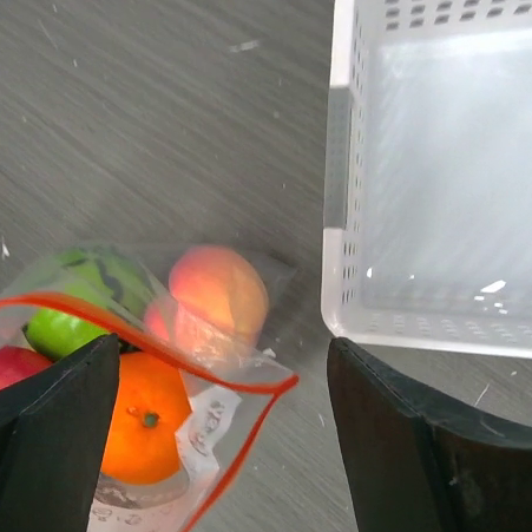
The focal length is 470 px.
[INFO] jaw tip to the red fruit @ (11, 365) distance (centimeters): 15.3
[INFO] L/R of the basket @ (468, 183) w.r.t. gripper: right
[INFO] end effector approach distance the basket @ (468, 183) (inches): 6.7
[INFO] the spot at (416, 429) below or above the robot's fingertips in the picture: below
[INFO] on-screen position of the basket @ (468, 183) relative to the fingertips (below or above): above
